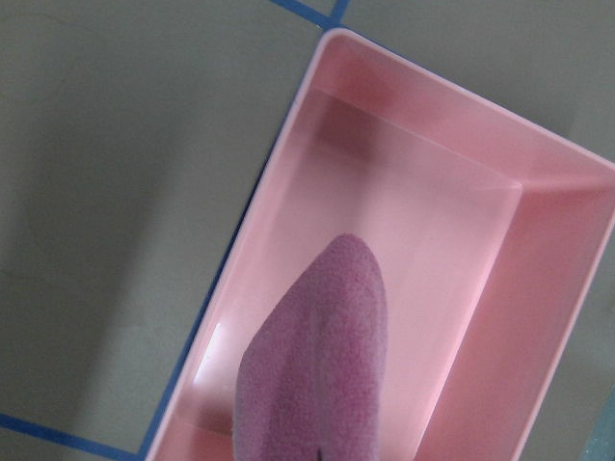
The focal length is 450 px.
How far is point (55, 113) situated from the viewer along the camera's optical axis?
13.28 inches

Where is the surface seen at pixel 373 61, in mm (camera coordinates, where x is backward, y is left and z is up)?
(-288, -43, 110)

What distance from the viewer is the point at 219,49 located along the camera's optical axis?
0.354 metres

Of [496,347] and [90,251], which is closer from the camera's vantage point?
[90,251]

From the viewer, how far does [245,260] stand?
0.369 m

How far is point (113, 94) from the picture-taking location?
0.343 metres

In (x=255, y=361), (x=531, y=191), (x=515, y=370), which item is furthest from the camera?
(x=531, y=191)

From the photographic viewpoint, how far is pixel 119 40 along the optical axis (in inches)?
13.41

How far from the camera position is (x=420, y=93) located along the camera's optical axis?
0.306m

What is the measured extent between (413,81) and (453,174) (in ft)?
0.417

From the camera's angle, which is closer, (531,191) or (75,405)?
(75,405)

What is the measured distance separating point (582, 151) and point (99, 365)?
0.394 meters

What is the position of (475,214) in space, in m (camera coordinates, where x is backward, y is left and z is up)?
(-0.401, -0.152, 0.014)

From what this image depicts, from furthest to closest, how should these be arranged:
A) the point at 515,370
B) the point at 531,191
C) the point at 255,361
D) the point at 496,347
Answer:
the point at 531,191
the point at 496,347
the point at 515,370
the point at 255,361

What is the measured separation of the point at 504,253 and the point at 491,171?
0.076 metres

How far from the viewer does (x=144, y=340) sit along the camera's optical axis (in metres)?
0.361

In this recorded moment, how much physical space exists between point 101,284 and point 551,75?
431mm

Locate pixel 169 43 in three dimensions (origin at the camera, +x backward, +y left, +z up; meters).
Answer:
(-0.347, 0.108, 0.145)

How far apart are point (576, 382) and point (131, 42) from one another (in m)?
0.505

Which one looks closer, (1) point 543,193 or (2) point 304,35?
(2) point 304,35

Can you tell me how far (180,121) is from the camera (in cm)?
35.3

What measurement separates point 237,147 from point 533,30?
286 millimetres

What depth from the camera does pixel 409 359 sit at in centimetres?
40.1
